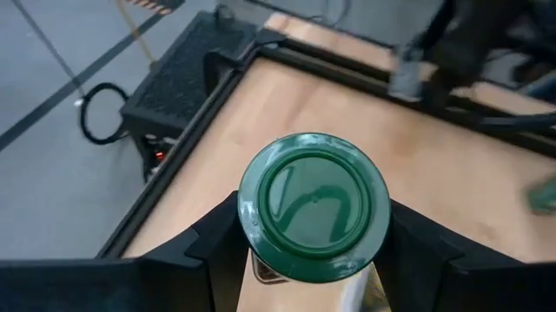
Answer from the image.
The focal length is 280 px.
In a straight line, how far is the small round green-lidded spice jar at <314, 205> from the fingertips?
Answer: 1.2 in from the fingertips.
